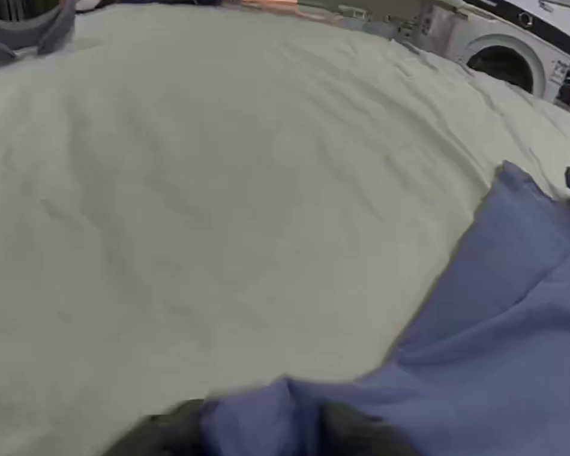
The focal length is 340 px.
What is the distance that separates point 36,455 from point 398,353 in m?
0.180

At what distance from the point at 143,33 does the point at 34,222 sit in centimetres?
45.2

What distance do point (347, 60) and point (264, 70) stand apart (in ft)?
0.615

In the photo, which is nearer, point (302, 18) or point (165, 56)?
point (165, 56)

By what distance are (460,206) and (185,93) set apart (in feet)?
0.929

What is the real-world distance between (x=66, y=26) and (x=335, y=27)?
626 mm

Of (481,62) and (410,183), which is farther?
(481,62)

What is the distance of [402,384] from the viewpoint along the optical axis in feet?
0.501

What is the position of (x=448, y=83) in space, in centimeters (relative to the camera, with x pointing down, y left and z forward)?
(-27.9, -31.4, 57.5)

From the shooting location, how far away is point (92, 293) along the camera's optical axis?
0.513ft

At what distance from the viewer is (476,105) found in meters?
0.506

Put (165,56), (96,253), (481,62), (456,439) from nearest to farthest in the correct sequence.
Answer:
1. (456,439)
2. (96,253)
3. (165,56)
4. (481,62)

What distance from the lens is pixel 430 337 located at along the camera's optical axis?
175 millimetres

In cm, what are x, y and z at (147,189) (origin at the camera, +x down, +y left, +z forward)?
(-2.7, 9.2, 21.7)

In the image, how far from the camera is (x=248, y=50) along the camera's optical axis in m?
0.463

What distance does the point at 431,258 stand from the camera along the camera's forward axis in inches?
8.74

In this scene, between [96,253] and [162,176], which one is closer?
[96,253]

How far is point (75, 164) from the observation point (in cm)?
22.2

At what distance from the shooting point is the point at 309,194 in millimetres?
243

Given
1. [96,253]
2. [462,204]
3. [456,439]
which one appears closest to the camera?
[456,439]

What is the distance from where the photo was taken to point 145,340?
0.482 ft

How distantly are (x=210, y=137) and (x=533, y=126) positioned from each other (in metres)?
0.610

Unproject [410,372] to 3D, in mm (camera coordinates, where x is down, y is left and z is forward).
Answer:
(73, -66, 159)
